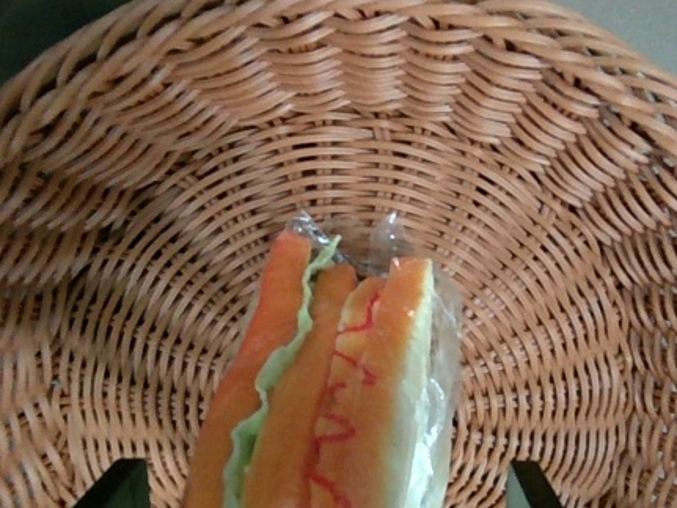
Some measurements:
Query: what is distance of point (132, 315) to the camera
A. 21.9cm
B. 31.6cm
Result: A. 21.9cm
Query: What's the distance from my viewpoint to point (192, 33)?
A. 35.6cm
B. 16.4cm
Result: B. 16.4cm
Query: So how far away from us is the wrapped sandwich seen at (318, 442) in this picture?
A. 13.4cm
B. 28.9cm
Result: A. 13.4cm
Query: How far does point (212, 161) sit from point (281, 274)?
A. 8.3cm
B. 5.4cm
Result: B. 5.4cm
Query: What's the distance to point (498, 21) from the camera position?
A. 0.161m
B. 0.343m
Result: A. 0.161m
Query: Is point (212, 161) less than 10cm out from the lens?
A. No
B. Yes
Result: A. No
